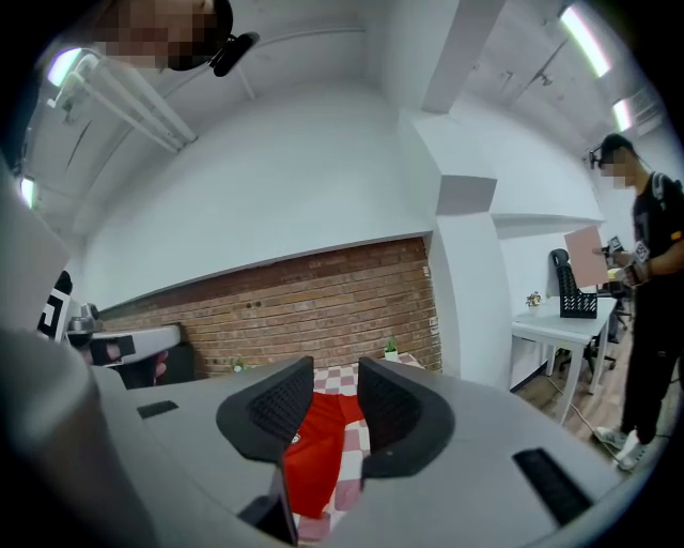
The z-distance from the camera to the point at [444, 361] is eight hundred thirty-eight millimetres.
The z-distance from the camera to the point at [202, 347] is nine hundred thirty millimetres.
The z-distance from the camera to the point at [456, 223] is seven hundred twenty-three millimetres.
